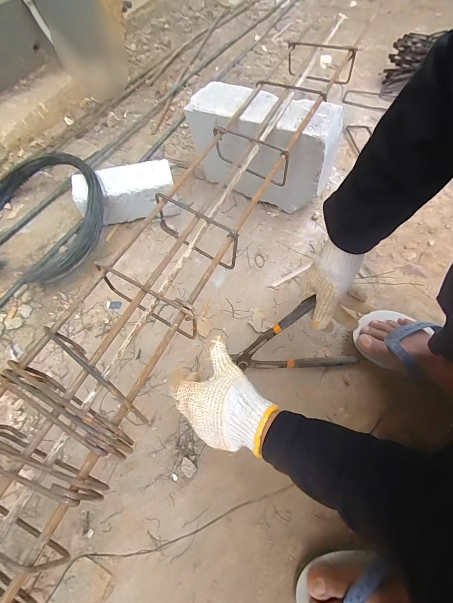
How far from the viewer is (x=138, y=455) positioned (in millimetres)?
441

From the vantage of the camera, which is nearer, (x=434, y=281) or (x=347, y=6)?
(x=434, y=281)

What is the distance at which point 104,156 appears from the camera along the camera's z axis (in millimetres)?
754

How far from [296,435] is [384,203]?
271mm

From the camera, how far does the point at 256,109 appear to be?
525 millimetres

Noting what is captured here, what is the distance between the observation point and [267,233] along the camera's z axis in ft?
2.107

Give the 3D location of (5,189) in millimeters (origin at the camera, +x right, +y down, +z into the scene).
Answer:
(-493, -250, 649)

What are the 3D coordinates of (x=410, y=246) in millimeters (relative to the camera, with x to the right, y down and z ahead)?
(393, -118, 621)

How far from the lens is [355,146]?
773 millimetres

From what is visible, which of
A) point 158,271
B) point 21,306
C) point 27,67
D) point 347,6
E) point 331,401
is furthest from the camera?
point 347,6

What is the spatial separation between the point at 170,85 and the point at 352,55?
1.768 ft

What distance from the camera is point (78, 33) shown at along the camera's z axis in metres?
0.877

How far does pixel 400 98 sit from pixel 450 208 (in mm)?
509

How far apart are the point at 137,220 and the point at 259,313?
35.2 cm

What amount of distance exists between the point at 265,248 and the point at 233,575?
53.4 cm

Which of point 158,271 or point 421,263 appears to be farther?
point 421,263

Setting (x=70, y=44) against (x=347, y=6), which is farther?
(x=347, y=6)

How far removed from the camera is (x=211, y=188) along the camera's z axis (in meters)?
0.728

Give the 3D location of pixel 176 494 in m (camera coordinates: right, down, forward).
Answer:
(-0.072, 0.280, 0.422)

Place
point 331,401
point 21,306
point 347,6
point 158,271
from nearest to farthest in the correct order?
point 158,271, point 331,401, point 21,306, point 347,6

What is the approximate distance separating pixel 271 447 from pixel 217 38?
1.296m

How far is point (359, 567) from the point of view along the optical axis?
13.72 inches

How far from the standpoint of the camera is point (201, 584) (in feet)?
1.218
